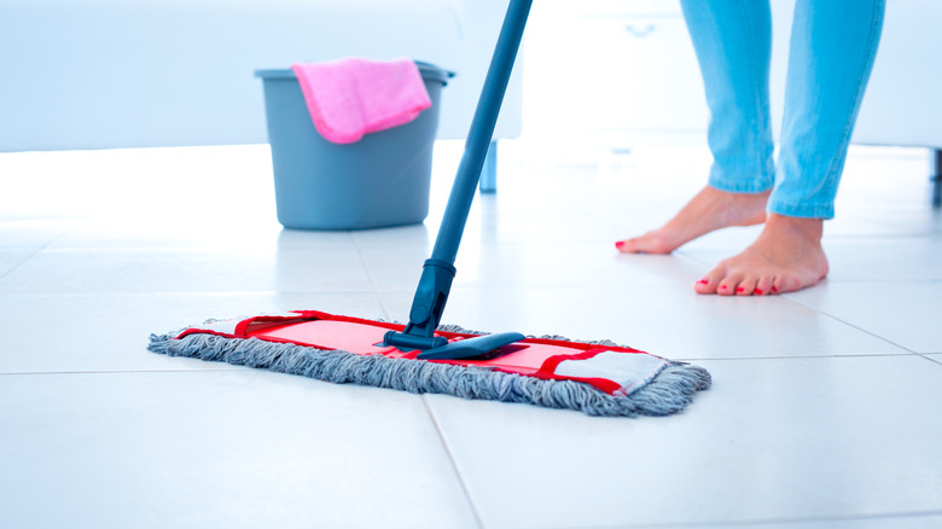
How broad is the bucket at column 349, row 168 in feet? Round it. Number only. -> 1
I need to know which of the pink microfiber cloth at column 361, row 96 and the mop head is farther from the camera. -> pink microfiber cloth
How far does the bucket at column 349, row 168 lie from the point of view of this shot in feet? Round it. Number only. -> 8
